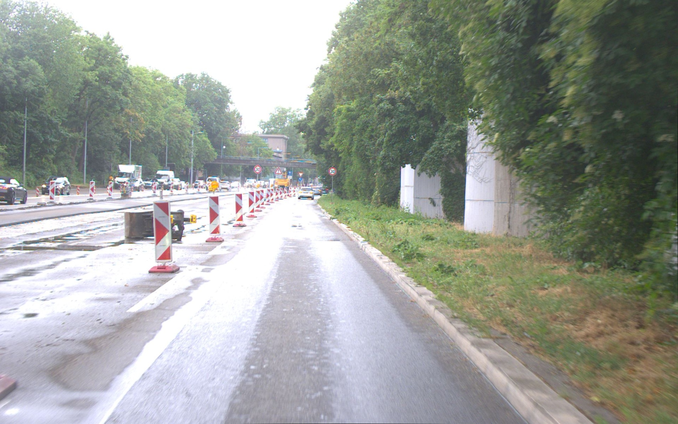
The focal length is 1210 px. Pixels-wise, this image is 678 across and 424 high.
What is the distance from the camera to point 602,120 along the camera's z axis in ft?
27.9

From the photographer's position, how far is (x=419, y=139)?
4672 cm

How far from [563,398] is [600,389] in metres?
0.46

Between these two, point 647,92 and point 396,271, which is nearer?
point 647,92

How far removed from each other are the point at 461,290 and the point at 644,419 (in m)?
8.53

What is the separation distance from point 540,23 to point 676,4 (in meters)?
2.36

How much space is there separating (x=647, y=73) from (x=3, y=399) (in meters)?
4.91

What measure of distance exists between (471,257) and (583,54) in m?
15.2

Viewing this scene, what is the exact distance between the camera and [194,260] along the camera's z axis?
23.8 metres

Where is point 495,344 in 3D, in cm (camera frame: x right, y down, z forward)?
(141, 121, 1076)

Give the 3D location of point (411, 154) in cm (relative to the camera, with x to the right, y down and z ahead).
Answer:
(289, -204, 4676)

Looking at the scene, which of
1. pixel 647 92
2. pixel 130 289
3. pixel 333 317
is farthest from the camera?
pixel 130 289

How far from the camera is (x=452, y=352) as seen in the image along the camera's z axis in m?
11.1

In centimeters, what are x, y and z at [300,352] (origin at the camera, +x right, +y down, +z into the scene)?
(-33, 130, 1098)

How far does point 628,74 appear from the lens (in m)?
8.23

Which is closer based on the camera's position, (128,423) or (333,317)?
(128,423)

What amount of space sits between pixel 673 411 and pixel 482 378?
91.7 inches

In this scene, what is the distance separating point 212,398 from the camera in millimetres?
8721

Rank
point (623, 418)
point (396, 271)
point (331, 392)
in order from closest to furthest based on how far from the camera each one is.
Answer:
1. point (623, 418)
2. point (331, 392)
3. point (396, 271)

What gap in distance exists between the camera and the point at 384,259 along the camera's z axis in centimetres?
2474

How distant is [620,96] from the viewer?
835cm

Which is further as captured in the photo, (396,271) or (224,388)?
(396,271)

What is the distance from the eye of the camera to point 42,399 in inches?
337
